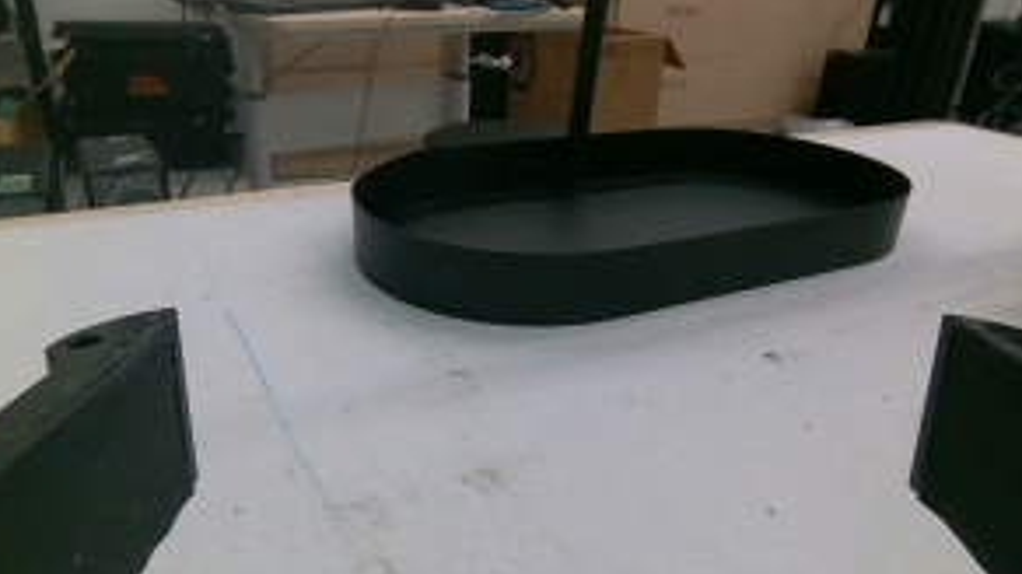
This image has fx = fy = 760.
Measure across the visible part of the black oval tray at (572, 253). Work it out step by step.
Actual size ≈ 25.3 cm
Edge pixels: (359, 247), (903, 204)
Size in pixels = √((903 - 359)² + (247 - 204)²) = 546 px
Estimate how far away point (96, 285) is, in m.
0.315
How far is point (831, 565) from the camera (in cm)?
18.4
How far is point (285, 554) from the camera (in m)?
0.182
